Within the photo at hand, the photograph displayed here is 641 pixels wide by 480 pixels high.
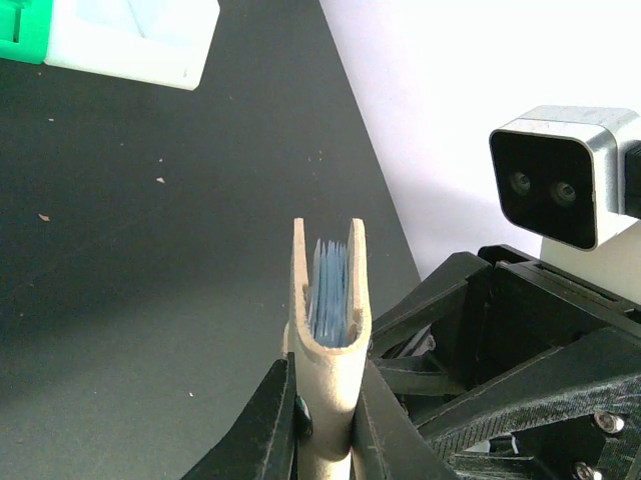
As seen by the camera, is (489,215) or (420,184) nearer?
(489,215)

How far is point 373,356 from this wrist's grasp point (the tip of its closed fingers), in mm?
57

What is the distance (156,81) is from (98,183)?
0.093 meters

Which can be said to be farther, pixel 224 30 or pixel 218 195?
pixel 224 30

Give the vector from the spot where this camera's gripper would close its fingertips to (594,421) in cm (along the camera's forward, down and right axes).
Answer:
(2.3, 2.2, 8.3)

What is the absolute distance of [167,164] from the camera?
0.315m

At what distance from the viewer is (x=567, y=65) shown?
25.22 inches

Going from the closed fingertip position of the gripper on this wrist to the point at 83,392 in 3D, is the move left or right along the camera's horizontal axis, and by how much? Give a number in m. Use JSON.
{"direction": "left", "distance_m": 0.133}

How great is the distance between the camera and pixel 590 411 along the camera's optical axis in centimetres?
10.8

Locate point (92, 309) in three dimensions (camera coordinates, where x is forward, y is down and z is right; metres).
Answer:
(0.233, 0.040, -0.137)

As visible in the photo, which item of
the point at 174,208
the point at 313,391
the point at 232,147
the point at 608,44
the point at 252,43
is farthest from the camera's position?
the point at 608,44

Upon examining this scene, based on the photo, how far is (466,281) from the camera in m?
0.159

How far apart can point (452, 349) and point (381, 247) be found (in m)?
0.453

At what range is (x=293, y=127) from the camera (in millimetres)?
504

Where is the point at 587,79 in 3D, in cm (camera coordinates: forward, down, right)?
(63.0, -26.6, 43.1)

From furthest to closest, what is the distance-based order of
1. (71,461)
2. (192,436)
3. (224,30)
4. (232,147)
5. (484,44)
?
(484,44) > (224,30) > (232,147) > (192,436) > (71,461)

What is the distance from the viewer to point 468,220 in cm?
74.9

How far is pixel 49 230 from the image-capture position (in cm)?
22.6

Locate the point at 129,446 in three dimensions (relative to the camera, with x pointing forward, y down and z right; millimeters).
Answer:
(227, 119, -112)

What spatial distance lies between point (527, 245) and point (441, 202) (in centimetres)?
17.3

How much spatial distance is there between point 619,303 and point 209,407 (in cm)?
25.2

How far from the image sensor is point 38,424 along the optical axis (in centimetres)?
19.5

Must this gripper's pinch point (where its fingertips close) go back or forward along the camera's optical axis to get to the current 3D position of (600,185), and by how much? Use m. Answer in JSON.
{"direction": "forward", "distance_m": 0.023}

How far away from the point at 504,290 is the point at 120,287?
8.83 inches

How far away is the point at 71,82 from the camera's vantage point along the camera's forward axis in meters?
0.266

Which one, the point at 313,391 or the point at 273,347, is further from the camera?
the point at 273,347

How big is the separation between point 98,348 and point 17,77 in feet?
0.566
